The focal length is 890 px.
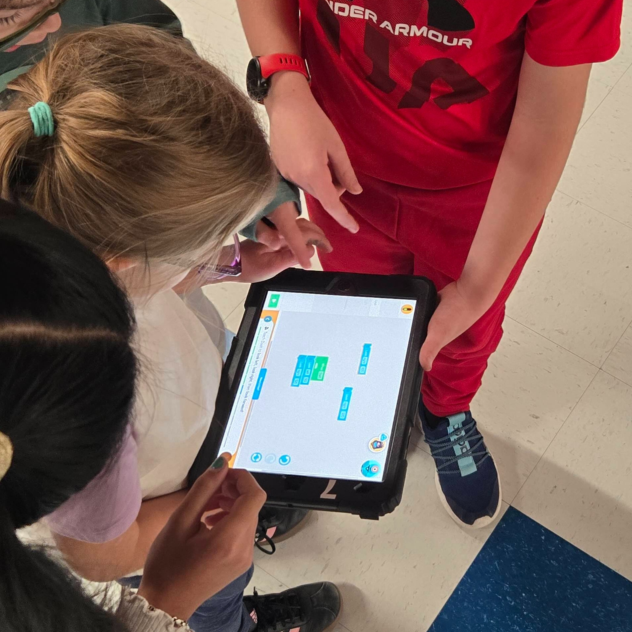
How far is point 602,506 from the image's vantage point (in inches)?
62.6

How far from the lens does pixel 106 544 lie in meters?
0.91

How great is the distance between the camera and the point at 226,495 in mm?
1053

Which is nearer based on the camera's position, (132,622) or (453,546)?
(132,622)

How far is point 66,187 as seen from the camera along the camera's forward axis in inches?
31.7

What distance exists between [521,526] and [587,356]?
14.1 inches

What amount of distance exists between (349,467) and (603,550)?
66 cm

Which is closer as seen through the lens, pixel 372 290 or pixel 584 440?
pixel 372 290

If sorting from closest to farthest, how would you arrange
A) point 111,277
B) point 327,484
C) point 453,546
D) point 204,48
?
1. point 111,277
2. point 327,484
3. point 453,546
4. point 204,48

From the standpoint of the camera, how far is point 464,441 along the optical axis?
1561 mm

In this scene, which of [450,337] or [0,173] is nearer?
[0,173]

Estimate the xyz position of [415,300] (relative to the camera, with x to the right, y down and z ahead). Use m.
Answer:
(0.13, -0.02, 1.20)

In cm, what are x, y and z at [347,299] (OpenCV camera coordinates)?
(4, -2, 121)

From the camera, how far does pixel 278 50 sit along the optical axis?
1.10 meters

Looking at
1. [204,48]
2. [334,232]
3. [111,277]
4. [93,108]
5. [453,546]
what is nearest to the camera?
[111,277]

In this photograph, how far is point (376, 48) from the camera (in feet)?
3.31

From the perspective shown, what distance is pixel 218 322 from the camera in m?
1.25

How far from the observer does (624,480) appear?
1604 mm

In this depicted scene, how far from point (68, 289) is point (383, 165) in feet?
2.03

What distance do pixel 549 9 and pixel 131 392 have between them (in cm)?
54

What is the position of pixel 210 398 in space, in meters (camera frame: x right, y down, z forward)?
(-0.13, 0.10, 1.13)

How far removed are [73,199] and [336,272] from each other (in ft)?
1.59

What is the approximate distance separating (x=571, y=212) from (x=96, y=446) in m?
1.42
